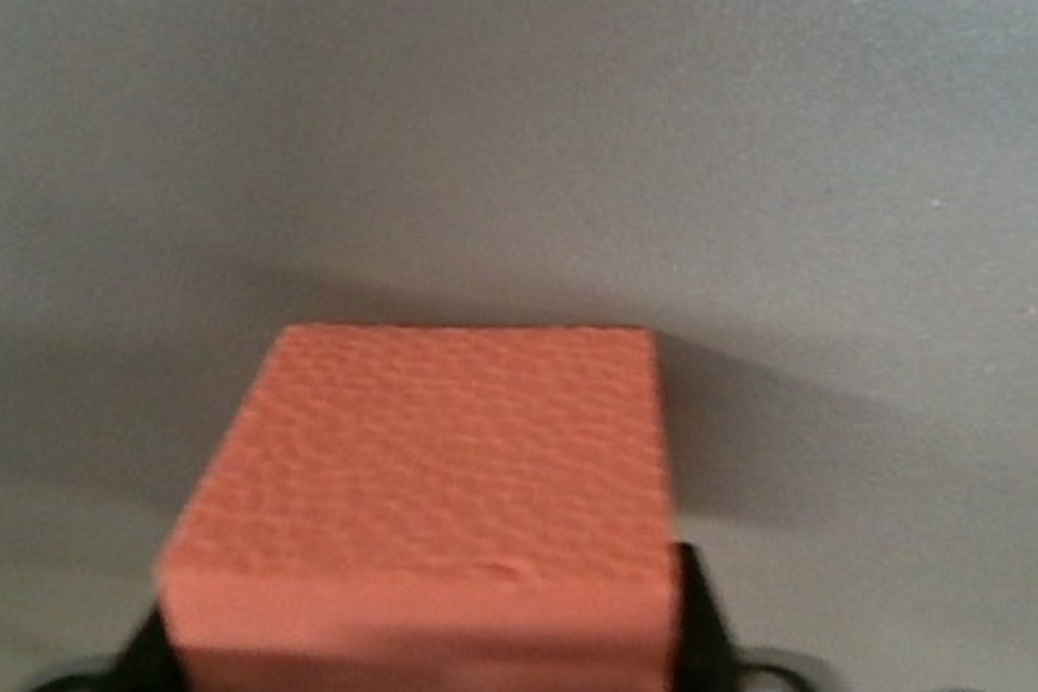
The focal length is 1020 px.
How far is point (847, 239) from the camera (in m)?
0.150
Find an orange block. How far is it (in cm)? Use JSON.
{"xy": [415, 570], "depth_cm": 11.4}
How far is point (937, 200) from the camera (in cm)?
14.6
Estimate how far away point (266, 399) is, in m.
0.145
